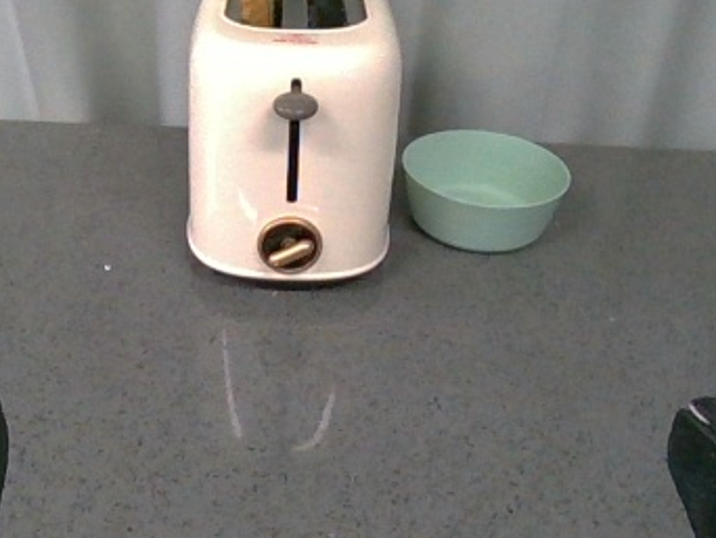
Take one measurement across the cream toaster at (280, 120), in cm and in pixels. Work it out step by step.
Real span ≈ 12.3 cm
Opposite edges: (188, 119), (396, 122)
Span in pixels = √((396 - 188)² + (122 - 119)²) = 208 px
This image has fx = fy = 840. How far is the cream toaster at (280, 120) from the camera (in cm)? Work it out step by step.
Distance from the camera = focal length × real span / span in pixels = 840 × 12.3 / 208 = 49.7 cm
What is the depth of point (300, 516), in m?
0.39
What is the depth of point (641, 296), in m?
0.55
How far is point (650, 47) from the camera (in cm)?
71.1
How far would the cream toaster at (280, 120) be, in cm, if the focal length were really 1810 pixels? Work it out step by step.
Distance from the camera = focal length × real span / span in pixels = 1810 × 12.3 / 208 = 107.0 cm
